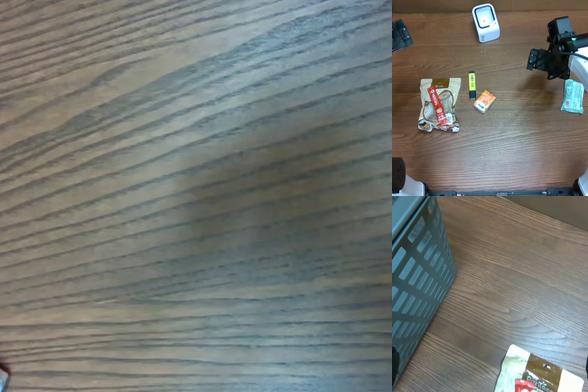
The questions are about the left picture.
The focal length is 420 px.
The spot at (32, 118) has a depth from the camera of 217 millimetres.
Of the spot at (255, 8) and the spot at (107, 294), nearest the camera position is the spot at (255, 8).
The scene depth at the spot at (289, 332) is 208 millimetres.
From the lens, the spot at (7, 21) is about 210 millimetres away.
